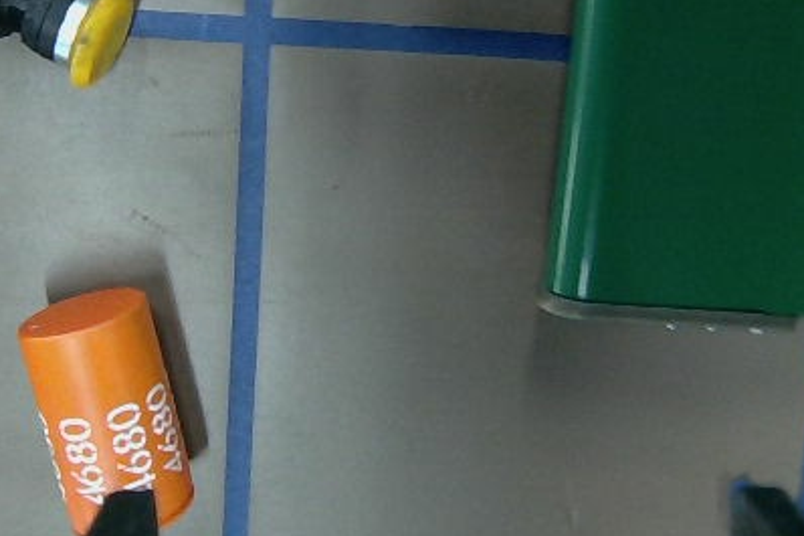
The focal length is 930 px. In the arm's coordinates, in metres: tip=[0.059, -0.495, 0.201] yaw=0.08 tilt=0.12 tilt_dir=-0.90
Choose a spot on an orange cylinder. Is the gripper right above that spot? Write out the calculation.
Orange cylinder: at (91, 348)
Going straight down, the gripper lands at: (375, 207)
Error right in the image: about -0.100 m
Error up in the image: about -0.036 m
Image right, in the arm's axes = (cos(yaw), sin(yaw)) = (cos(0.08), sin(0.08)) = (0.997, 0.080)
Image up, in the arm's axes = (-sin(yaw), cos(yaw)) = (-0.080, 0.997)
Move = error right * image right + error up * image up = -0.100 * (0.997, 0.080) + (-0.036) * (-0.080, 0.997) = (-0.097, -0.044) m
New position = tip + move = (0.059, -0.495) + (-0.097, -0.044) = (-0.038, -0.539) m
Distance to move = sqrt((-0.097)^2 + (-0.044)^2) = 0.107 m
Lined up (within 0.02 m)? 0.107 >= 0.02, so no
